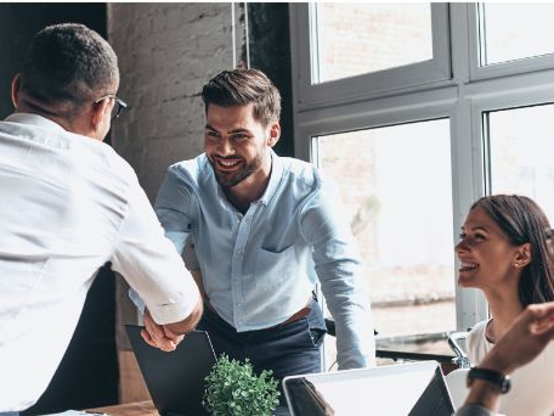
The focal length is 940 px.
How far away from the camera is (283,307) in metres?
2.93

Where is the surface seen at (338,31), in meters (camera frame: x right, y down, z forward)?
(0.25, -0.73, 3.90)

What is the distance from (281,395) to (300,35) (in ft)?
6.28

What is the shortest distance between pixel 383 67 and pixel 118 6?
152 cm

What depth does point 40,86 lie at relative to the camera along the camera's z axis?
197 cm

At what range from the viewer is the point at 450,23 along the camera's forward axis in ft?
10.8

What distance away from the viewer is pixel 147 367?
244 centimetres

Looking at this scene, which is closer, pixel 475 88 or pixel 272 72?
pixel 475 88

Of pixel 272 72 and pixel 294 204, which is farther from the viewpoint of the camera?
pixel 272 72

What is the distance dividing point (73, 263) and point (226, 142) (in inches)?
45.2

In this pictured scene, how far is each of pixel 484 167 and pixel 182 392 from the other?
140 centimetres

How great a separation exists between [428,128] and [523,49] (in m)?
0.50

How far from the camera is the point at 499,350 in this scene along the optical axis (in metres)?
1.42

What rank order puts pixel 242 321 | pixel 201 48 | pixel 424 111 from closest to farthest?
1. pixel 242 321
2. pixel 424 111
3. pixel 201 48

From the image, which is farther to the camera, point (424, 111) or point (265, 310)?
point (424, 111)

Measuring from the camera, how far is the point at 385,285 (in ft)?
12.7

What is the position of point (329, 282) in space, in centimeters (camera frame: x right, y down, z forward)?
(15, 21, 269)

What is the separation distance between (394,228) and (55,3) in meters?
1.99

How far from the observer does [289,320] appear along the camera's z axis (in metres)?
2.94

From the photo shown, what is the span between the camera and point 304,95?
13.0ft

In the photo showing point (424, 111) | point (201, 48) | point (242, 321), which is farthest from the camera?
point (201, 48)

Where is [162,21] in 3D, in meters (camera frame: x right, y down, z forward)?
(-0.52, -0.84, 4.27)

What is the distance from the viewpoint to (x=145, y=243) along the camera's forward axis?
1.93m
